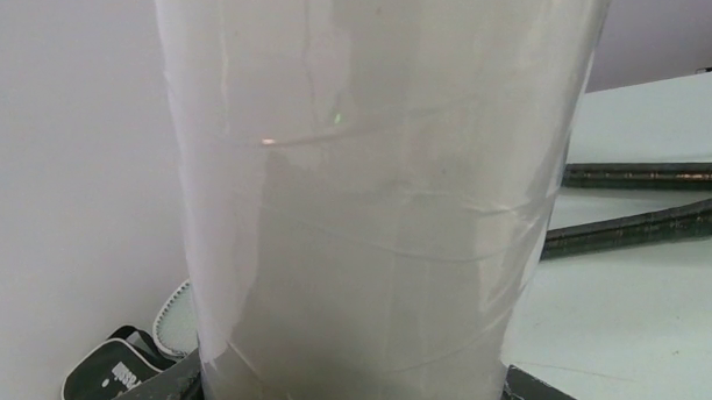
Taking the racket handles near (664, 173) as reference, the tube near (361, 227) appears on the left side in the photo.
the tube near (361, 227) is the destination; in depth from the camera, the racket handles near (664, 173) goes closer
